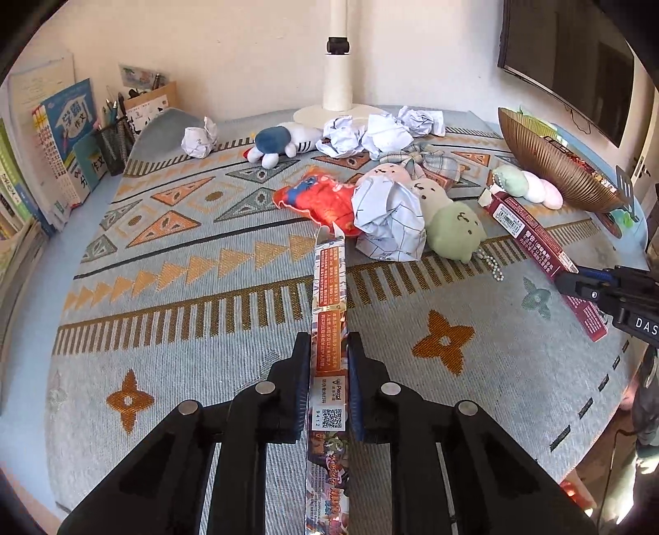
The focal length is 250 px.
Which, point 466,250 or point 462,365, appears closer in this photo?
point 462,365

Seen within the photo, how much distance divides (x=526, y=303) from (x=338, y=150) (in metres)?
0.23

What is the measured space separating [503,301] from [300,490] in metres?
0.17

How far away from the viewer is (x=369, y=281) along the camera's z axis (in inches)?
6.42

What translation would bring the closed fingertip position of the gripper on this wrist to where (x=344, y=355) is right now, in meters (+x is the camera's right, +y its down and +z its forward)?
(0.008, 0.000, -0.025)

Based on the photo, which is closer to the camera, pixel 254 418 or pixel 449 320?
pixel 254 418

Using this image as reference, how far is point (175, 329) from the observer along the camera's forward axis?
14.1 cm

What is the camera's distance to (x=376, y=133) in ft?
0.75

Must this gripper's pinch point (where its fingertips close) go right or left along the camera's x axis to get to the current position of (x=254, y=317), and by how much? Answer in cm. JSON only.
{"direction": "left", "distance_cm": 4.3}

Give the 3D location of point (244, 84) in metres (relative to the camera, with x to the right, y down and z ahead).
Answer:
(-0.144, -0.333, 0.333)

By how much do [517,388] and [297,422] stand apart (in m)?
0.14

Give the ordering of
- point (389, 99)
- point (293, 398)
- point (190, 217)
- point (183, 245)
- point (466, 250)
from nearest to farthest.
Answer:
point (293, 398) → point (466, 250) → point (183, 245) → point (190, 217) → point (389, 99)

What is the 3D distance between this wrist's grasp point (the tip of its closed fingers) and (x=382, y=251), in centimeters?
7.5

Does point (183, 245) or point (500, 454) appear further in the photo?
point (183, 245)

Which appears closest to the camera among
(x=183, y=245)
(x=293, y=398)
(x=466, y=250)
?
(x=293, y=398)

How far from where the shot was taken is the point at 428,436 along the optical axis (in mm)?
55

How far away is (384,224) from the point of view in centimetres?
14.2

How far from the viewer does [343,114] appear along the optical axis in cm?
33.7

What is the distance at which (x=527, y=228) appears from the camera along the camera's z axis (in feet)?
0.56

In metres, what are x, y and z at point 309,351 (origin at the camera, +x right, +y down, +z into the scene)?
(-0.007, 0.033, 0.107)

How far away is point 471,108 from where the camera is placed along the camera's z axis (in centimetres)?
43.3

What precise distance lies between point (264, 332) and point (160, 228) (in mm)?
159

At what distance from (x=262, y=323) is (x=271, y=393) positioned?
0.246 feet

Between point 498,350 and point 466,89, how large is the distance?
0.57 meters

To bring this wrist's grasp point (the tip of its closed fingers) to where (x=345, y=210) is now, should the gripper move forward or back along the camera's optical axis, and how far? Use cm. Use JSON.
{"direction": "forward", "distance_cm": 4.7}

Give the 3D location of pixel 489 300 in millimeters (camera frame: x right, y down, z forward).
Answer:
(114, 18, 152)

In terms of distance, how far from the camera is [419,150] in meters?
0.22
